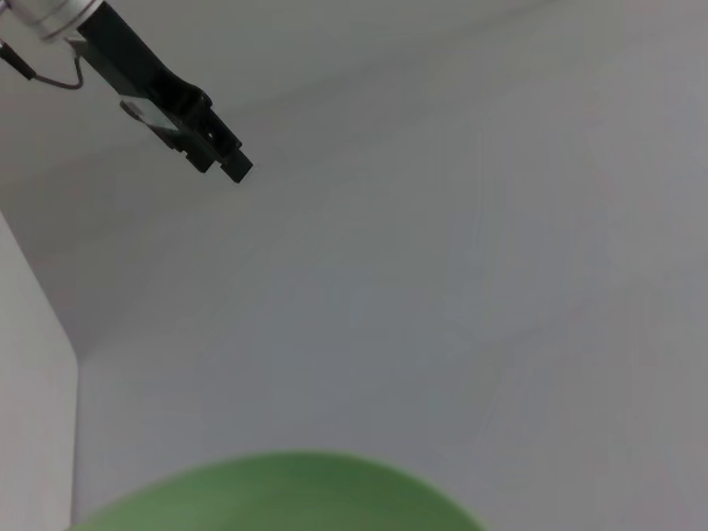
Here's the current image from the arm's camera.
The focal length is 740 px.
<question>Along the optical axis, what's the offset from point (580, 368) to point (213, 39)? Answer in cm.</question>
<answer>52.3</answer>
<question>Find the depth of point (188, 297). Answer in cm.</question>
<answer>88.6</answer>
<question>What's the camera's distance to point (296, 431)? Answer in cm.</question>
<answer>69.0</answer>
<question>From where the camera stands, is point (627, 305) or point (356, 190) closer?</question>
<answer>point (627, 305)</answer>
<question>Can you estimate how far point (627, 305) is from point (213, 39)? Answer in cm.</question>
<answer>79.4</answer>
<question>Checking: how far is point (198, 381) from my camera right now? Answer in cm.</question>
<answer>77.2</answer>
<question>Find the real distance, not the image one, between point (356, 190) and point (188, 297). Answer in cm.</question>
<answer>26.8</answer>
